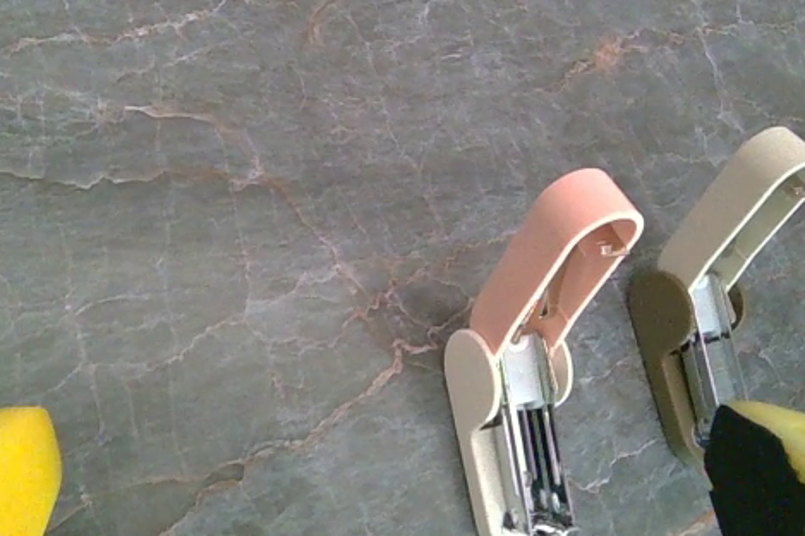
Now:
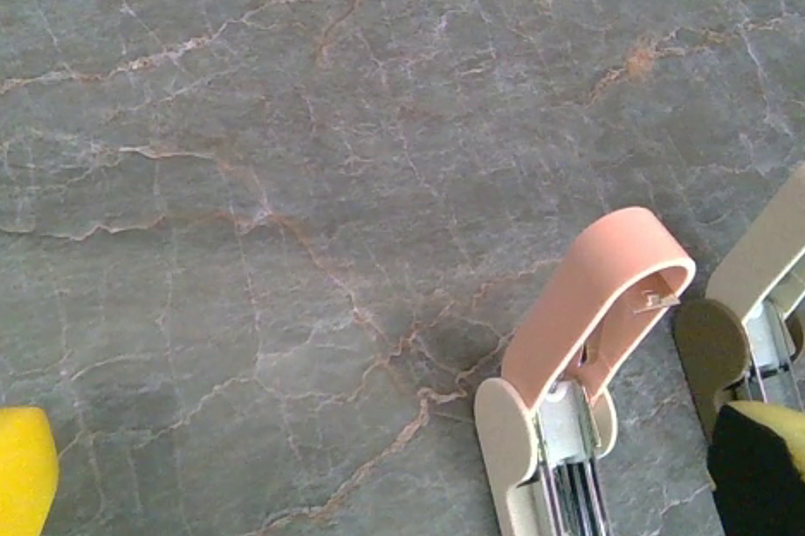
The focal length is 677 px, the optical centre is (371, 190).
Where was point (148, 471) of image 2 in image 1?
[144, 400]
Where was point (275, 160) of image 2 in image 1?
[268, 126]
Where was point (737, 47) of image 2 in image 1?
[695, 48]
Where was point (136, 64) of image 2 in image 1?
[141, 31]
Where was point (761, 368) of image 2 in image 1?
[704, 334]
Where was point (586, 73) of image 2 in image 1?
[556, 63]
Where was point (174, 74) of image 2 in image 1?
[176, 43]
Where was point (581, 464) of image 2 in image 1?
[539, 410]
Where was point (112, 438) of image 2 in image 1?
[111, 369]
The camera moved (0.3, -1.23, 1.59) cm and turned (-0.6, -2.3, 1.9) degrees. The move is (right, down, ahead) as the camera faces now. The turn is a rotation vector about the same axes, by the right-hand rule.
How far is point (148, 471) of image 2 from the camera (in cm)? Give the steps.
Same point in image 1: (144, 400)
Lens distortion: small
With the camera's turn undone = (144, 400) rotated by (0.6, 2.3, -1.9) degrees = (181, 397)
Parallax in y = 397 - 471 = -74 px
Pixels from centre = 397 - 190 = 207 px
Depth = (focal length * move down - pixels from centre * move ahead) / parallax = (677 * (-1.23) - 207 * 1.59) / (-74) = (-832.71 - 329.13) / (-74) = -1161.84 / (-74) = 15.7 cm
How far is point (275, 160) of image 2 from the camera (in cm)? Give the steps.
Same point in image 1: (268, 126)
Lens distortion: small
With the camera's turn undone = (268, 126) rotated by (0.6, 2.3, -1.9) degrees = (293, 122)
Parallax in y = 122 - 160 = -38 px
Pixels from centre = 122 - 190 = -68 px
Depth = (focal length * move down - pixels from centre * move ahead) / parallax = (677 * (-1.23) - (-68) * 1.59) / (-38) = (-832.71 - (-108.12)) / (-38) = -724.59 / (-38) = 19.1 cm
